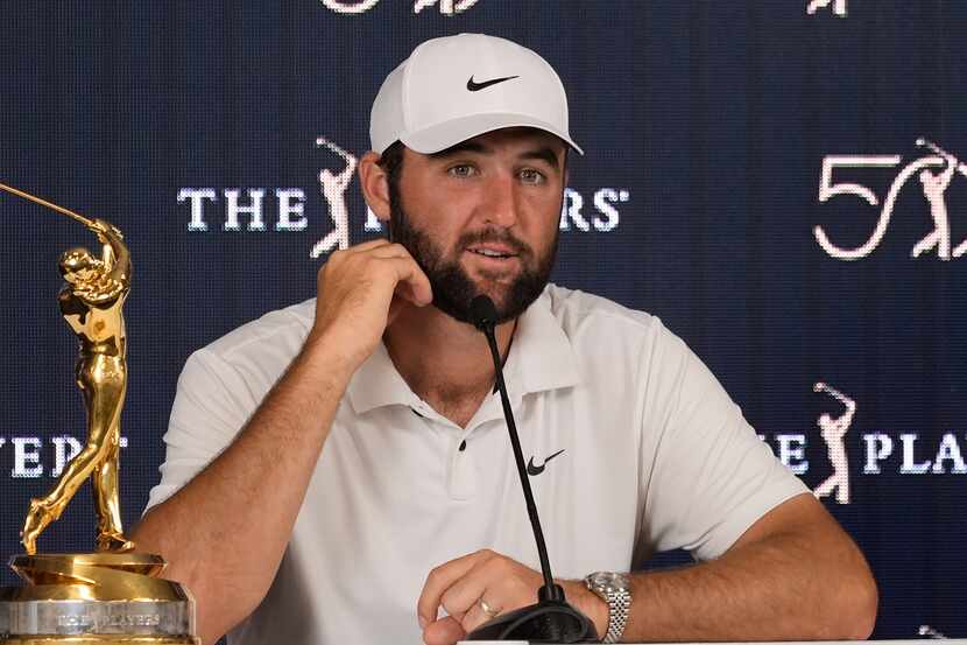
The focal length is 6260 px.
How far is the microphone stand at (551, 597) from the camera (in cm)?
527.3
